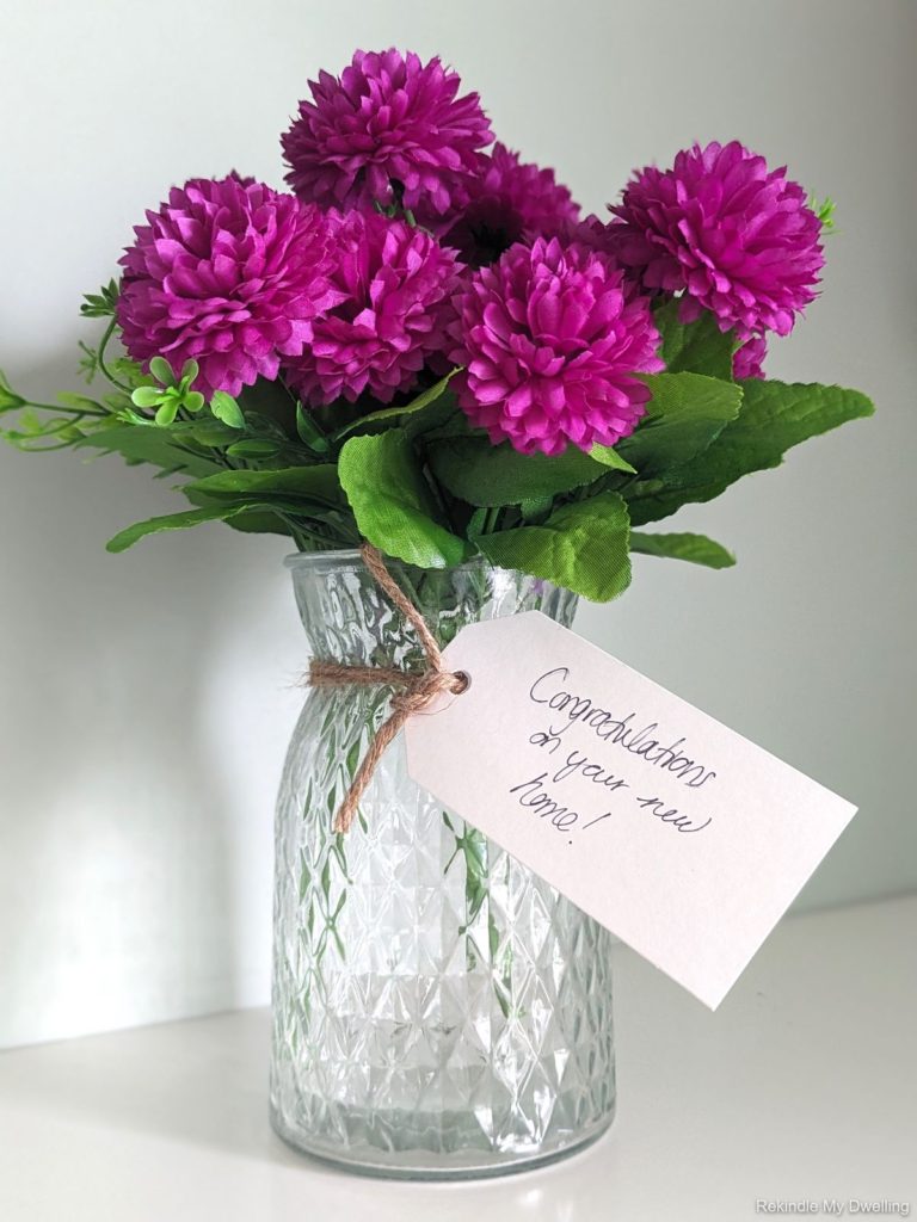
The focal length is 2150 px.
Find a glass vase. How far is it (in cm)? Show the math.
Location: (422, 929)
Edges: (354, 553), (461, 1173)
Size in pixels = √((461 - 354)² + (1173 - 553)²) = 629 px
Physical size ≈ 19.4 cm
Distance from the camera = focal length × physical size / size in pixels = 2150 × 19.4 / 629 = 66.3 cm
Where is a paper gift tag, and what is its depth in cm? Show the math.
Location: (622, 798)
Edges: (447, 666), (783, 908)
Size in pixels = √((783 - 447)² + (908 - 666)²) = 414 px
Physical size ≈ 12.2 cm
Distance from the camera = focal length × physical size / size in pixels = 2150 × 12.2 / 414 = 63.4 cm
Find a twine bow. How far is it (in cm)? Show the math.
Location: (389, 677)
Edges: (345, 831), (379, 553)
Size in pixels = √((379 - 345)² + (831 - 553)²) = 280 px
Physical size ≈ 8.4 cm
Distance from the camera = focal length × physical size / size in pixels = 2150 × 8.4 / 280 = 64.5 cm
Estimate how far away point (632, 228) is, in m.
0.646
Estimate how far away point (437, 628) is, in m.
0.654
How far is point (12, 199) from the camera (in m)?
0.748
